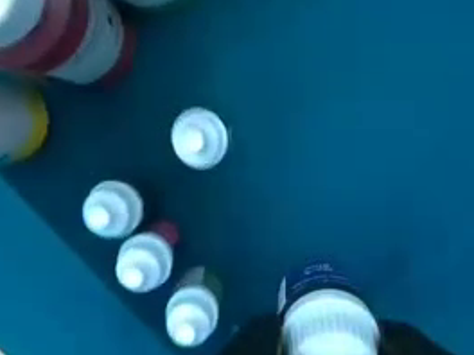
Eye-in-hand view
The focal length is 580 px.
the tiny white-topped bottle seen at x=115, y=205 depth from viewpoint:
17.9cm
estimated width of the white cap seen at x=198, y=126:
1.8cm
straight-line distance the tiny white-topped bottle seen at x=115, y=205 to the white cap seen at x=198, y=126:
3.5cm
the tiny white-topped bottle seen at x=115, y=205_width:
1.9cm
